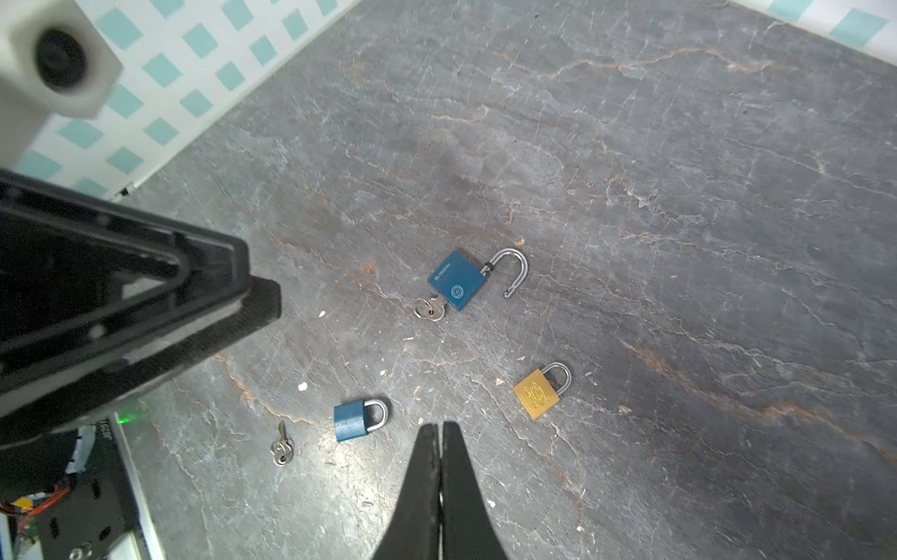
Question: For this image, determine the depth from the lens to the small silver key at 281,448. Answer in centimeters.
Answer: 25.7 cm

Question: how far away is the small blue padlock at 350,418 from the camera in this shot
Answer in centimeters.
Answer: 24.5 cm

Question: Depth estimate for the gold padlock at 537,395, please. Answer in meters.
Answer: 0.228 m

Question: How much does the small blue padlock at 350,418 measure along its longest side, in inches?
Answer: 1.6 in

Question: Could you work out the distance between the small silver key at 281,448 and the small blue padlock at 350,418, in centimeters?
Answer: 6.7 cm

